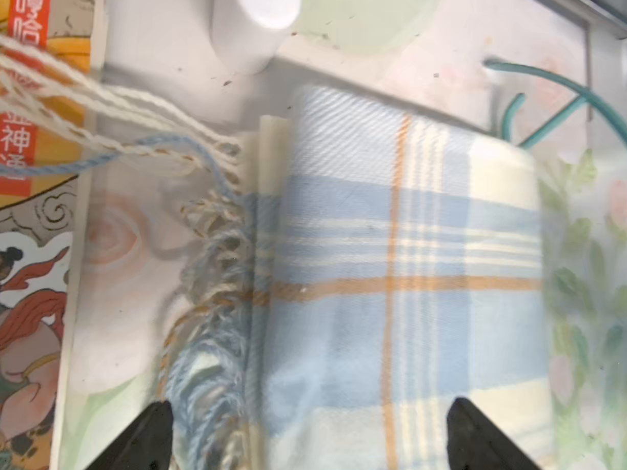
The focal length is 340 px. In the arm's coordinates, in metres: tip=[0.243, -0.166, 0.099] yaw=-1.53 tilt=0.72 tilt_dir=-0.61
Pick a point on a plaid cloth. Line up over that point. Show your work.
Plaid cloth: at (399, 310)
Going straight down, the gripper lands at: (239, 344)
Error right in the image ~ 0.071 m
Error up in the image ~ 0.011 m
Image right, in the arm's axes = (cos(yaw), sin(yaw)) = (cos(-1.53), sin(-1.53)) = (0.041, -0.999)
Image up, in the arm's axes = (-sin(yaw), cos(yaw)) = (0.999, 0.041)
Move = error right * image right + error up * image up = 0.071 * (0.041, -0.999) + 0.011 * (0.999, 0.041) = (0.014, -0.070) m
New position = tip + move = (0.243, -0.166) + (0.014, -0.070) = (0.257, -0.236) m
Distance to move = sqrt(0.014**2 + (-0.070)**2) = 0.071 m
Already lined up (within 0.02 m)? 0.071 >= 0.02, so no
